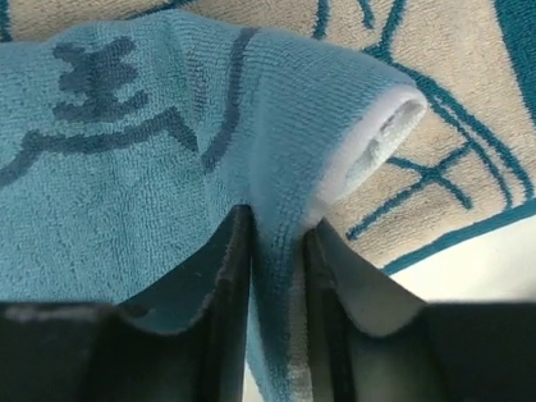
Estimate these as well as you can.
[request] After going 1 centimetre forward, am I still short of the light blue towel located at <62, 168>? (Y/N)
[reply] Y
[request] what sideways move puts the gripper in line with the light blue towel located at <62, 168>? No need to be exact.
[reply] Around 3 inches left.
